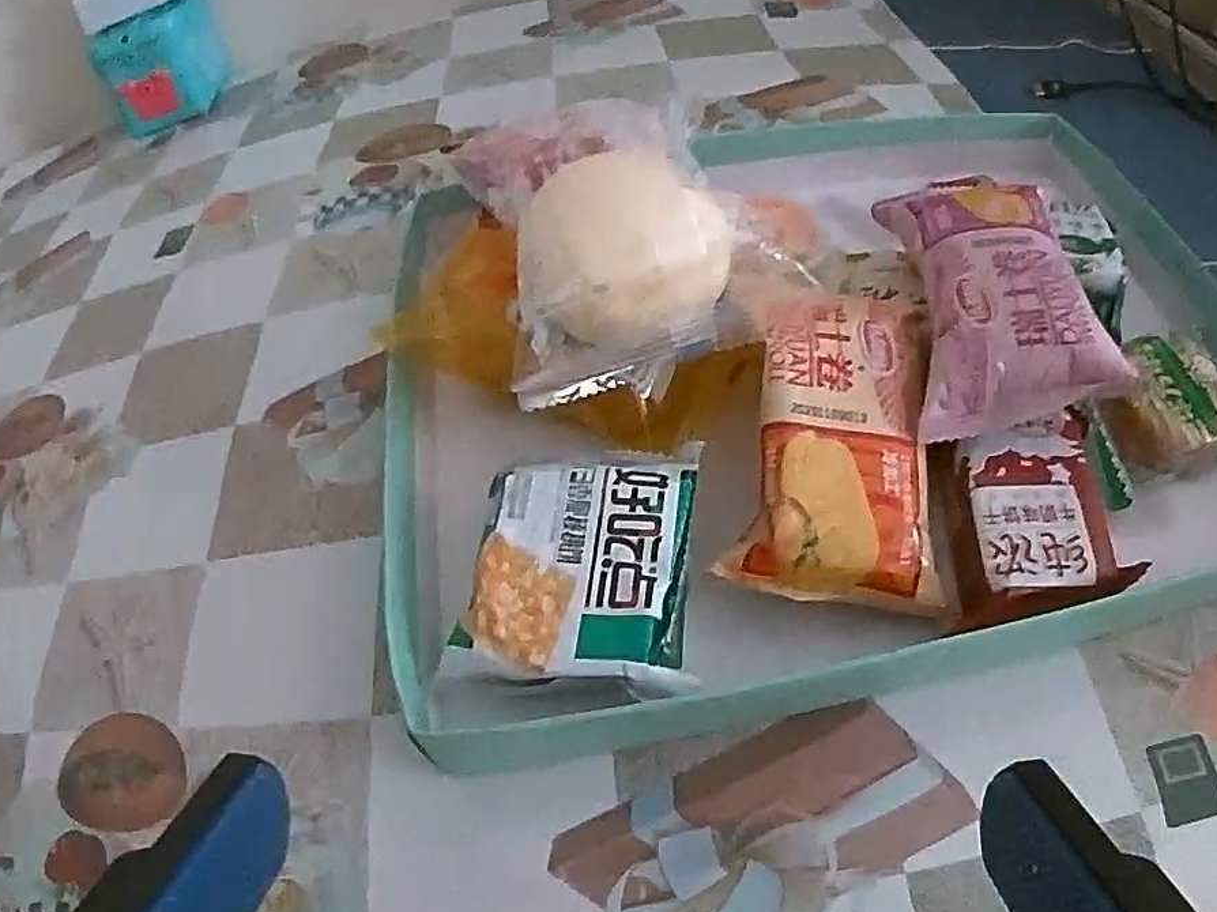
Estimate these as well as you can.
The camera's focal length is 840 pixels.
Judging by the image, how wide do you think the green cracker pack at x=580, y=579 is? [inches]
2.1
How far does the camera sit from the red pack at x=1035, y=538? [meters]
0.203
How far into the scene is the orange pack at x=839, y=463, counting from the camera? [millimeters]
212
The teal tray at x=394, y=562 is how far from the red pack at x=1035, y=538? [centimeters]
17.0
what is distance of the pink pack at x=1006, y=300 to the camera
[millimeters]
208
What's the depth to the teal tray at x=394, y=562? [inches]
8.5
